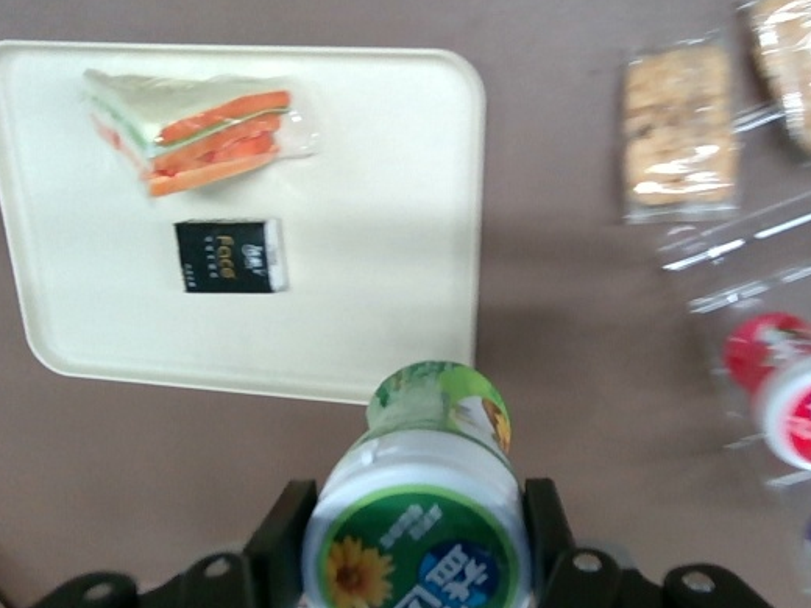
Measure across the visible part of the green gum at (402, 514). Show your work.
True span ≈ 4.7 cm
Endpoints: (312, 514), (523, 514)
Span in the image = 523 - 312 = 211 px
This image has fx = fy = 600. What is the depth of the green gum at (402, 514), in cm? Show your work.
Distance from the camera = focal length · true span / span in the image = 600 · 4.7 / 211 = 13.4 cm
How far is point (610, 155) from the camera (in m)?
0.412
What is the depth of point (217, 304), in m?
0.483
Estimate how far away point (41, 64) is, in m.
0.445
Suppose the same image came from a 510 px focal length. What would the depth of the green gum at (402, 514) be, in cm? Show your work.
Distance from the camera = focal length · true span / span in the image = 510 · 4.7 / 211 = 11.4 cm
